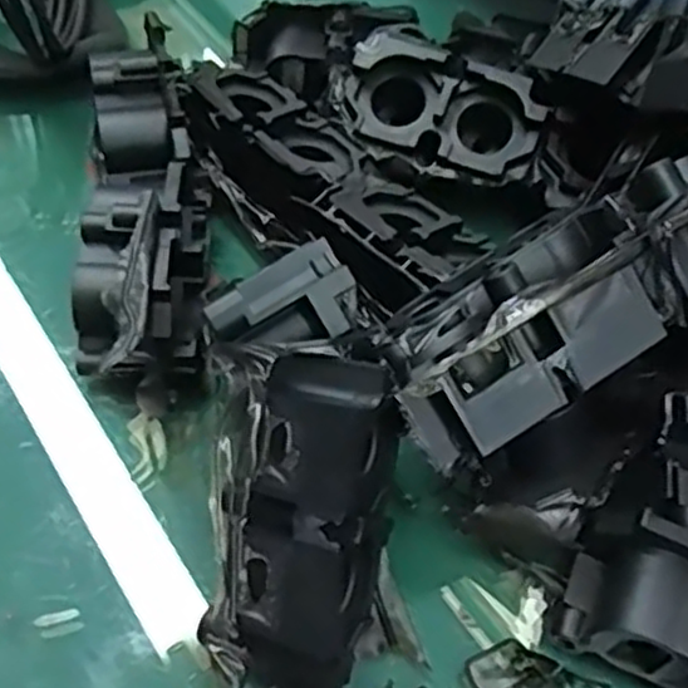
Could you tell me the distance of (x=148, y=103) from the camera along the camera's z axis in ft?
1.353

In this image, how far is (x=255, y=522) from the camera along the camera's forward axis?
10.80 inches

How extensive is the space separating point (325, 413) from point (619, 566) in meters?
0.123

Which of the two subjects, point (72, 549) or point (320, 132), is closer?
point (72, 549)

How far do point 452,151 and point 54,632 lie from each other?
0.919 ft

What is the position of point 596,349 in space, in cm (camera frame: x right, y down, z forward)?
(8.5, 0.2, 28.3)

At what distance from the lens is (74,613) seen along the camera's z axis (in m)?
0.300

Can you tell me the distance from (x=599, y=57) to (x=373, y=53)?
0.359 ft

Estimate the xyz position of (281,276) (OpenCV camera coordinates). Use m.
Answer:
(-0.022, -0.024, 0.295)

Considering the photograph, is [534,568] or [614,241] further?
[534,568]

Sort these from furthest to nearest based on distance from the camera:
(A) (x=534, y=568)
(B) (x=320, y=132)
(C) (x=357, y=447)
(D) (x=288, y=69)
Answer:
(D) (x=288, y=69) > (B) (x=320, y=132) > (A) (x=534, y=568) > (C) (x=357, y=447)

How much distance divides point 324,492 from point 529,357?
81mm

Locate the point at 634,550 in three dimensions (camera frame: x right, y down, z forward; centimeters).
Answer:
(10.1, 7.2, 29.4)

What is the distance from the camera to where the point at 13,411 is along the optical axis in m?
0.347

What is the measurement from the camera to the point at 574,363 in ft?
0.924

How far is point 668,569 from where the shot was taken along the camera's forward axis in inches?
11.35

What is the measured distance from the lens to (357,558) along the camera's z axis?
0.293 metres

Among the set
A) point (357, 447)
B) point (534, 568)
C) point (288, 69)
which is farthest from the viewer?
point (288, 69)

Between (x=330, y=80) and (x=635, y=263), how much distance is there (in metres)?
0.215

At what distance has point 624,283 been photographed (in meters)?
0.281

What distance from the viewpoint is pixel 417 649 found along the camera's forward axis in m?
0.300

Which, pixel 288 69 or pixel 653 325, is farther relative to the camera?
pixel 288 69

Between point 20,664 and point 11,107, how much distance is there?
321 millimetres
